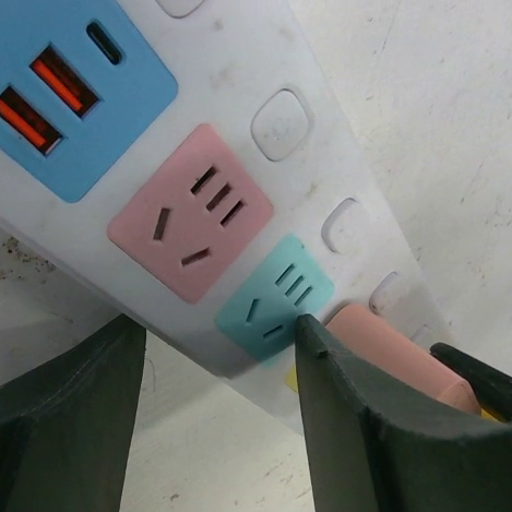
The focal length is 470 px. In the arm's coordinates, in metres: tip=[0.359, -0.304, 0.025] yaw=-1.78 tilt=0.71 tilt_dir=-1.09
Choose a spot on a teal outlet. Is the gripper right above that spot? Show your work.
Teal outlet: pixel (286, 289)
Spot straight below the gripper: (218, 321)
Gap right in the image ≈ 0.014 m
Gap up in the image ≈ 0.015 m
Image right, in the arm's axes = (cos(yaw), sin(yaw)) = (cos(-1.78), sin(-1.78)) = (-0.208, -0.978)
Image up, in the arm's axes = (-sin(yaw), cos(yaw)) = (0.978, -0.208)
Move = gap right × image right + gap up × image up = 0.014 × (-0.208, -0.978) + 0.015 × (0.978, -0.208) = (0.012, -0.017) m
New position = tip + move = (0.359, -0.304) + (0.012, -0.017) = (0.371, -0.321) m
Length of the move = √(0.012² + (-0.017)²) = 0.021 m
Lined up (within 0.02 m)? 0.021 ≥ 0.02, so no
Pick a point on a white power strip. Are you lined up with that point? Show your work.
White power strip: pixel (129, 122)
Spot straight below the gripper: (218, 321)
Gap right in the image ≈ -0.029 m
Gap up in the image ≈ 0.066 m
Image right, in the arm's axes = (cos(yaw), sin(yaw)) = (cos(-1.78), sin(-1.78)) = (-0.208, -0.978)
Image up, in the arm's axes = (-sin(yaw), cos(yaw)) = (0.978, -0.208)
Move = gap right × image right + gap up × image up = -0.029 × (-0.208, -0.978) + 0.066 × (0.978, -0.208) = (0.071, 0.015) m
New position = tip + move = (0.359, -0.304) + (0.071, 0.015) = (0.430, -0.289) m
Length of the move = √(0.071² + 0.015²) = 0.073 m
Lined up (within 0.02 m)? 0.073 ≥ 0.02, so no
